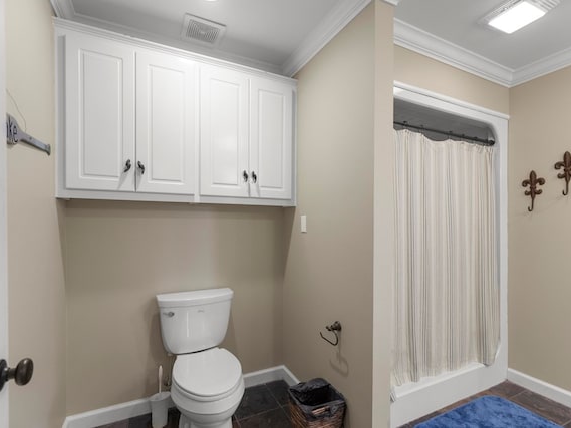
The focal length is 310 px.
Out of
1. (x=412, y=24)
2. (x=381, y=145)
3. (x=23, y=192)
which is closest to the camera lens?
(x=23, y=192)

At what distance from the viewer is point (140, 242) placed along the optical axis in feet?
6.73

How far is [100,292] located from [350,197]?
5.45ft

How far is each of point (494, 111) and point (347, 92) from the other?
4.72 feet

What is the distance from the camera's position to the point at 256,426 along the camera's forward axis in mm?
1901

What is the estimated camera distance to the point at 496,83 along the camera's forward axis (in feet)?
7.88

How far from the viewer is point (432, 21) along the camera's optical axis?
1823 millimetres

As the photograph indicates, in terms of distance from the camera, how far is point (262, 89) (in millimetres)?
2128

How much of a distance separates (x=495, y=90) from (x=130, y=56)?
104 inches

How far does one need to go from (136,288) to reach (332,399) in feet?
4.69

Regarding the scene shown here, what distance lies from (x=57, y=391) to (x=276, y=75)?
91.4 inches

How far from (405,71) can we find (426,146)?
516 mm

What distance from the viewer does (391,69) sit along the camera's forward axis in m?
1.59

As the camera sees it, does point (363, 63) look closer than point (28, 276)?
No

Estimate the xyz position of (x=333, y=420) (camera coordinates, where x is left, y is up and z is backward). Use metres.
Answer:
(-0.26, -1.13, -1.67)

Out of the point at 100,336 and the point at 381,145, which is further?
the point at 100,336

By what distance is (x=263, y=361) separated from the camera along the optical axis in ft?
7.96

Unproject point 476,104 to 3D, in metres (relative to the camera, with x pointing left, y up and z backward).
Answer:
(-1.44, 0.82, -2.28)

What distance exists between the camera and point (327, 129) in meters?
1.92

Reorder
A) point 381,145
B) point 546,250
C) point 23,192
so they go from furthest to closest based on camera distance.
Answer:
point 546,250 > point 381,145 > point 23,192

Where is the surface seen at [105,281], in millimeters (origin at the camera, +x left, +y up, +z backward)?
(1143, -428, -1967)

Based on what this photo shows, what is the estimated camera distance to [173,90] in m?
1.89

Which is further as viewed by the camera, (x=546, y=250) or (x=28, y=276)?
(x=546, y=250)
